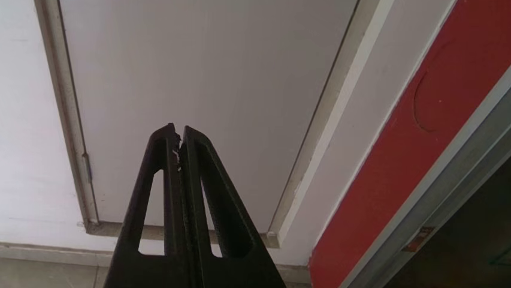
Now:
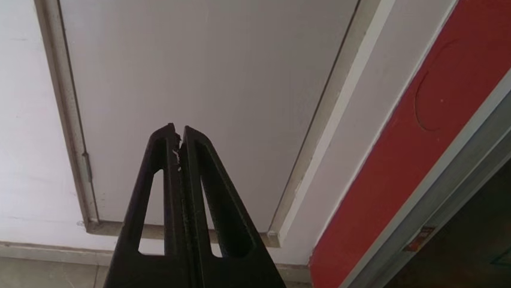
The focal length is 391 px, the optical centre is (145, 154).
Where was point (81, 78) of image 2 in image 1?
[80, 79]
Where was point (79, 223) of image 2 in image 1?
[79, 224]
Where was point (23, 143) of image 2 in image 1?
[23, 144]
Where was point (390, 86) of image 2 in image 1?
[389, 86]
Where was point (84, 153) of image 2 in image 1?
[84, 154]
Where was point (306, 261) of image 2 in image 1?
[305, 262]
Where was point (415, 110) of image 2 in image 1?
[414, 111]
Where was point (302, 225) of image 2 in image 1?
[301, 226]
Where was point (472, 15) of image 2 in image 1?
[470, 16]
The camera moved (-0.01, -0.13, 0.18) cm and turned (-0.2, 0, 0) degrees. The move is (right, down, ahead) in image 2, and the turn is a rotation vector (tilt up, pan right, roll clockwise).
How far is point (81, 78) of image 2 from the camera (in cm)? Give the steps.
In image 1: (80, 79)
Lens distortion: small
With the camera's turn undone = (80, 79) rotated by (0.2, 0, 0) degrees = (80, 78)
Parallax in x = 80 − 81 = -1 px, too small to triangulate
Depth ≈ 79.4 cm
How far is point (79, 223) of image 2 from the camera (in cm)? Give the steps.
In image 1: (79, 224)
Lens distortion: small
With the camera's turn undone = (79, 224) rotated by (0.2, 0, 0) degrees = (79, 223)
Parallax in x = 79 − 79 = 0 px, too small to triangulate
Depth ≈ 113.0 cm
